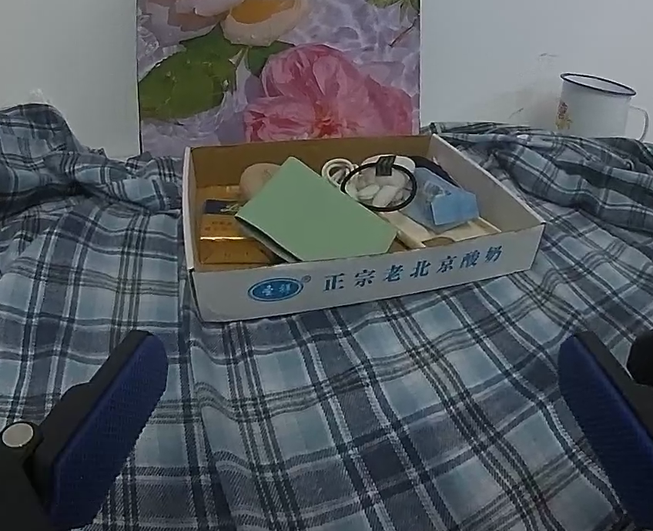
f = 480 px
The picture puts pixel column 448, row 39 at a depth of 520 mm.
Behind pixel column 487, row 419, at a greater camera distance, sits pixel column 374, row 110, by 250 mm.
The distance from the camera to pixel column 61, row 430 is 76 mm.
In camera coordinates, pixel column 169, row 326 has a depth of 276 mm.
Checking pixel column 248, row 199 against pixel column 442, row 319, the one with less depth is pixel column 442, row 319.
